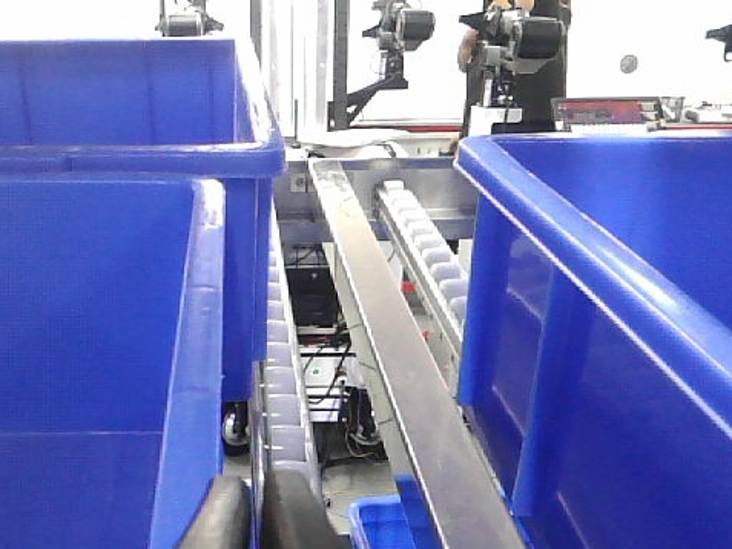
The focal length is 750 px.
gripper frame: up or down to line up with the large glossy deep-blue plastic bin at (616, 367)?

down

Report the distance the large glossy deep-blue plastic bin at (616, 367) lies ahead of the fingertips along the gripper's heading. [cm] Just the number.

17.6

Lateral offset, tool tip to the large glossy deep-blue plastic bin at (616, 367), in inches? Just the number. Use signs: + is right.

5.8

